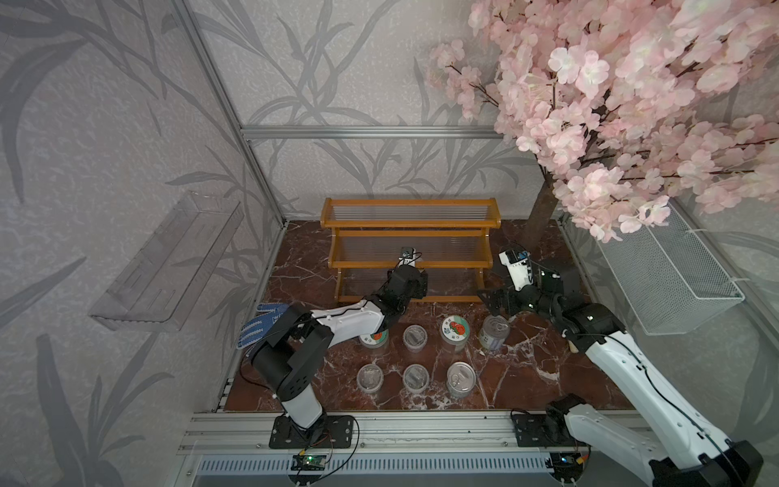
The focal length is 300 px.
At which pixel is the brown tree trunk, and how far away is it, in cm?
(534, 231), 91.5 cm
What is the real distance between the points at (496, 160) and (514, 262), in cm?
54.7
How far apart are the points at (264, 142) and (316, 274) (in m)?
0.48
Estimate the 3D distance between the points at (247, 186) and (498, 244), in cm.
93.5
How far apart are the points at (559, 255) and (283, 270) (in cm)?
101.3
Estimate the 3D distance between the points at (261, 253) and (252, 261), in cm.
7.1
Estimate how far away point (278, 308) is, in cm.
96.8
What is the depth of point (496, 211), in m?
0.83
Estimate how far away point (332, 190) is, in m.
1.17
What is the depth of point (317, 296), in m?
1.00
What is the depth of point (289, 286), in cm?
103.8
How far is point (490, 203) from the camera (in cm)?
87.2
